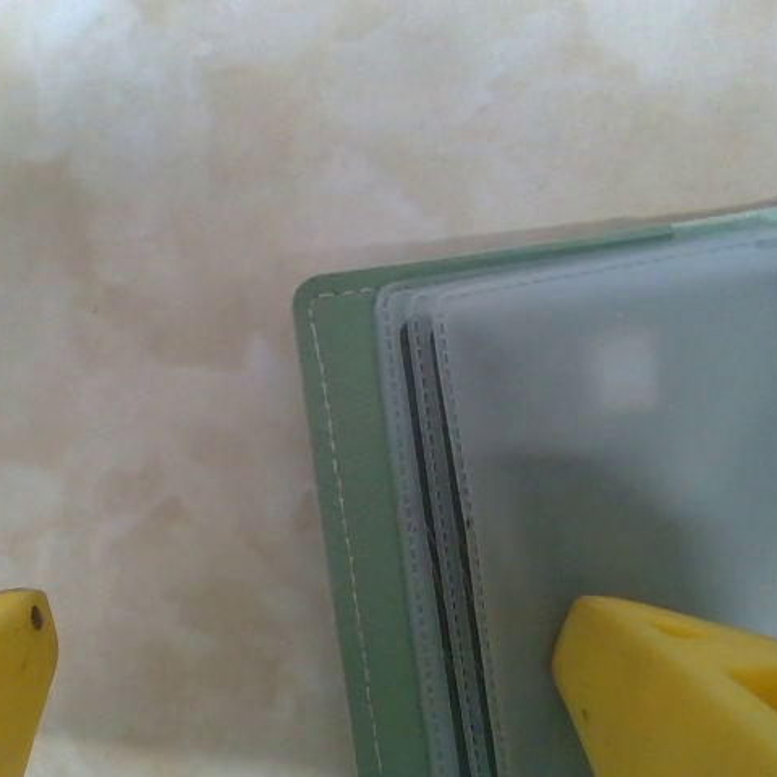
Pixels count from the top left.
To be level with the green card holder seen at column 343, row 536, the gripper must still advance 0.4in.
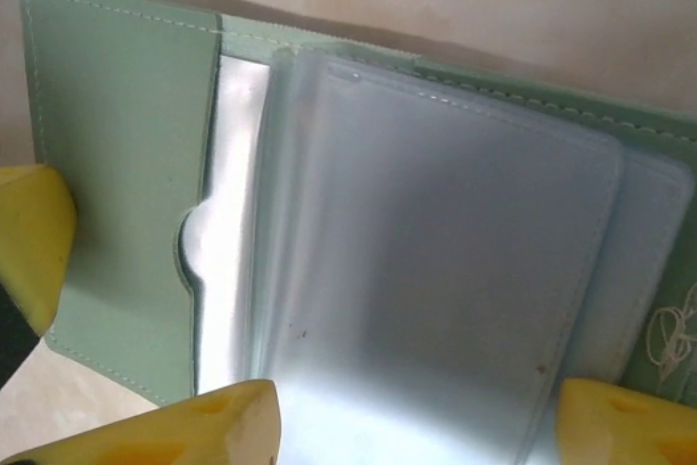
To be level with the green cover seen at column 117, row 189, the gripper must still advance 1.9in.
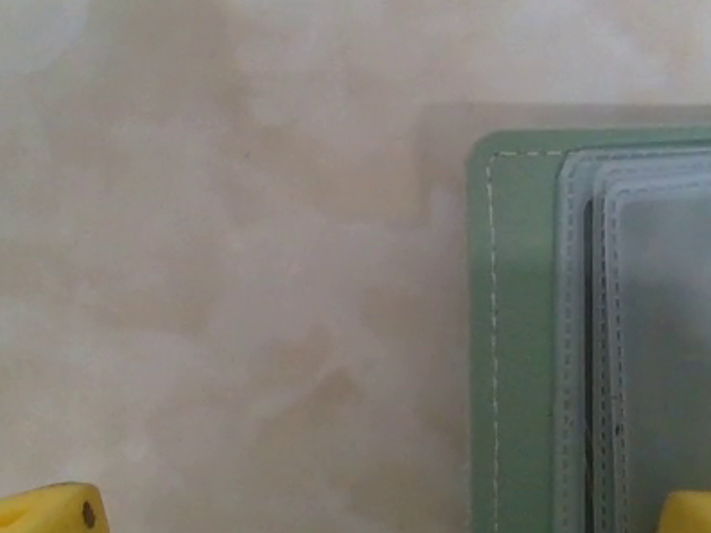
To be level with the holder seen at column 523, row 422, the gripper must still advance 0.5in.
